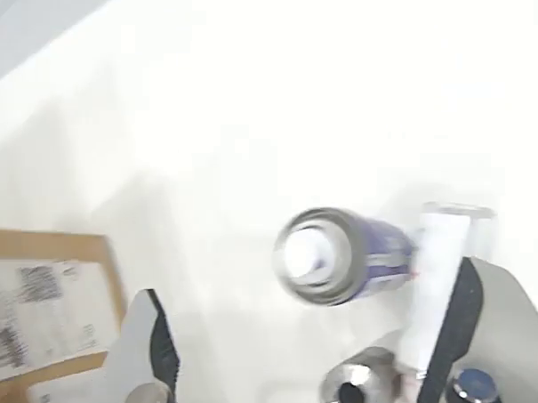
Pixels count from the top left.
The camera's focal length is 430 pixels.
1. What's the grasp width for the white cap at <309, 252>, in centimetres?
roughly 2.3 centimetres
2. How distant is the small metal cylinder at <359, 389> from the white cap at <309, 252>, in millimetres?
100 millimetres or so.
